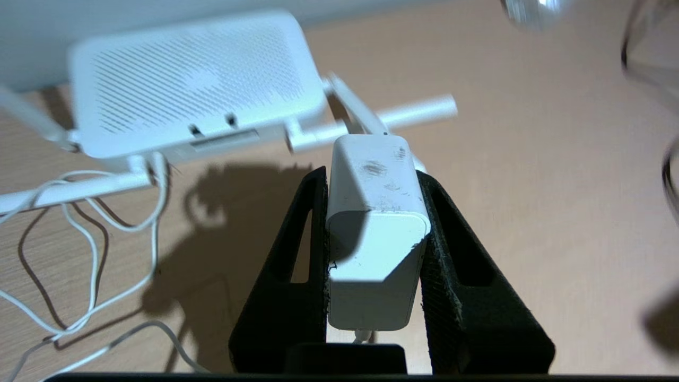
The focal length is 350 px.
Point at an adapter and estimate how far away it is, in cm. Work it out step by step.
Location: (374, 233)
Opposite edges: (328, 231), (429, 231)
Apparent size = 429 − 328 = 101 px
Physical size ≈ 2.8 cm
Depth = focal length × physical size / apparent size = 350 × 2.8 / 101 = 9.7 cm
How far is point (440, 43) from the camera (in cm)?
37.3
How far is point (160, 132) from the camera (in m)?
0.265
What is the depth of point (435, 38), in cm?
37.5
